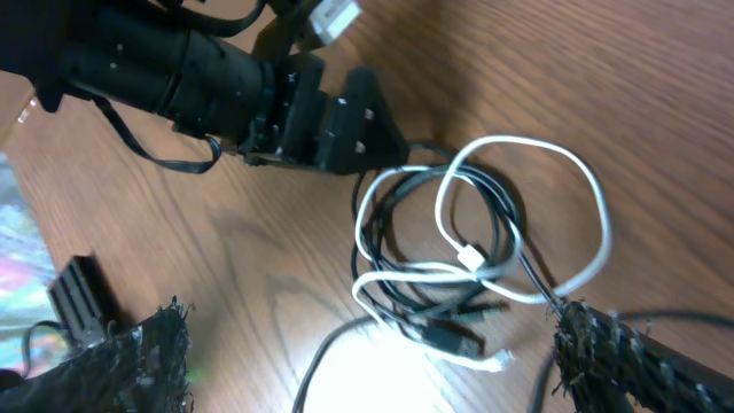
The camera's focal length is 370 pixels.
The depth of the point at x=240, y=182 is 40 cm.
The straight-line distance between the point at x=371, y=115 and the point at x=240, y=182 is 21 cm.
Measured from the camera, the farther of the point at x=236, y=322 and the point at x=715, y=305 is the point at x=236, y=322.
